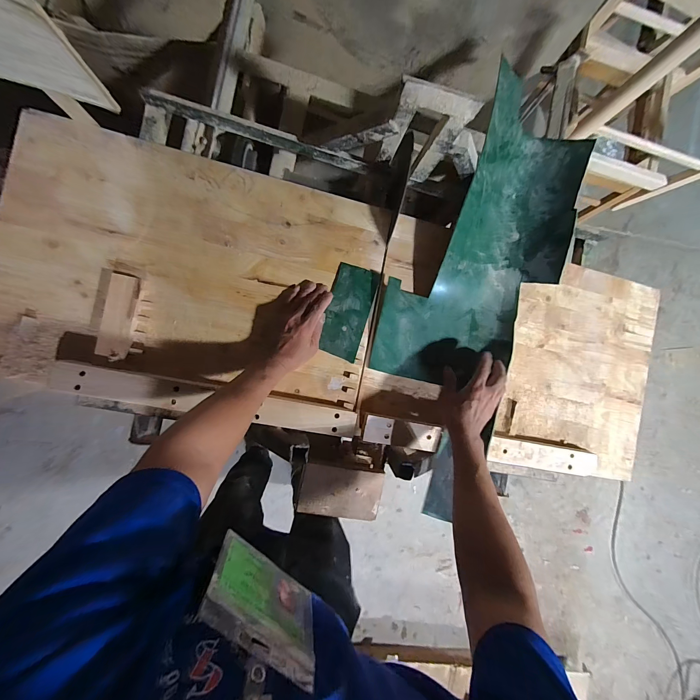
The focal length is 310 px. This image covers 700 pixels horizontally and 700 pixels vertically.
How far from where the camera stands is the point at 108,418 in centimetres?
138.9

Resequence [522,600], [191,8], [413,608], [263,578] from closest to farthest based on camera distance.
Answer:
[263,578]
[522,600]
[191,8]
[413,608]

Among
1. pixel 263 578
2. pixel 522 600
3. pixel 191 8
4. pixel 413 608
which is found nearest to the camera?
pixel 263 578

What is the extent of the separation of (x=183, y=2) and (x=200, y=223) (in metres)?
0.888

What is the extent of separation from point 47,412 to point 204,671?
1.511m

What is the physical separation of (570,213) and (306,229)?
538 millimetres

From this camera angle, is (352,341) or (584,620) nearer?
(352,341)

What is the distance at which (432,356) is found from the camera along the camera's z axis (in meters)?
0.645

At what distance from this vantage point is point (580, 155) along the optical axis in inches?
25.23

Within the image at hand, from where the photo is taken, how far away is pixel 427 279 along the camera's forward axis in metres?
0.647

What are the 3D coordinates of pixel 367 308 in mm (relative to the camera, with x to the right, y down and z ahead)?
(34, -82, 620)

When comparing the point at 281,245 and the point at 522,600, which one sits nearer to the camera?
the point at 522,600

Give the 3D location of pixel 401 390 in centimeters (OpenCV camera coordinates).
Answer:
(10.8, 8.5, 65.0)

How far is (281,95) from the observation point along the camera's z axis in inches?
29.45

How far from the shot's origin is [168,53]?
745 mm

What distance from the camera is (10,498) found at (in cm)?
127.0

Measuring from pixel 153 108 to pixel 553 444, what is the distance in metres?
1.045

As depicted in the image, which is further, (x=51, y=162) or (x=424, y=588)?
(x=424, y=588)

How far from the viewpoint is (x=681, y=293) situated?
1.646 m

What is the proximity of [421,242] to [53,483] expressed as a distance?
175.9cm

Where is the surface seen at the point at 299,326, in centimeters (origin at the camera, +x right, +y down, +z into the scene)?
(-8.8, -4.2, 55.1)

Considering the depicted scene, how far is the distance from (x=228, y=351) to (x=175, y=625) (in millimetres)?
439

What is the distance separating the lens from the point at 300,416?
57.4cm
